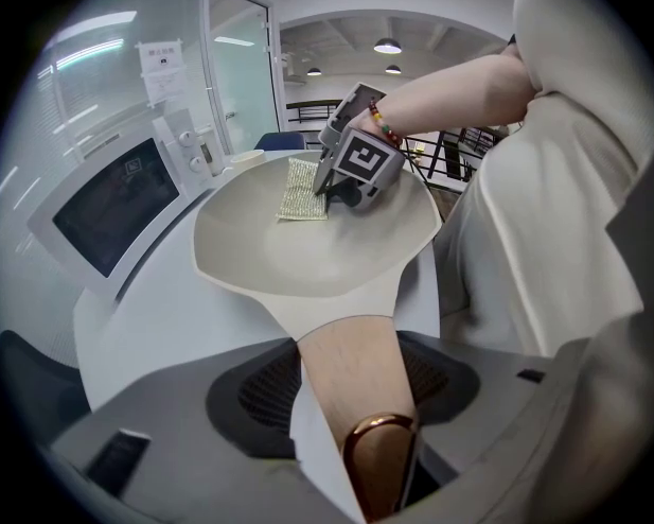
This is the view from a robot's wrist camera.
viewer distance to point <392, 233>	8 inches
nearer to lens (point <419, 210> / point <388, 140>)	point <388, 140>
real distance point <231, 192> to point <419, 210>	11 inches
point <429, 252> distance from viewpoint	9 inches
point <289, 349> z-depth	4 inches
